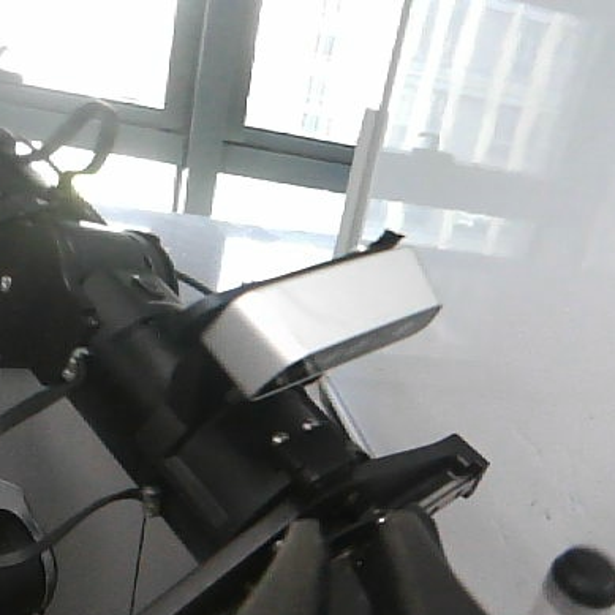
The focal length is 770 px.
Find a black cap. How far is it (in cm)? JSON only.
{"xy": [584, 573], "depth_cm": 16.0}
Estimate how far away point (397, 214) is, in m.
0.764
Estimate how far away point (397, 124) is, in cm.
79.0
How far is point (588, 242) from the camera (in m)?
0.471
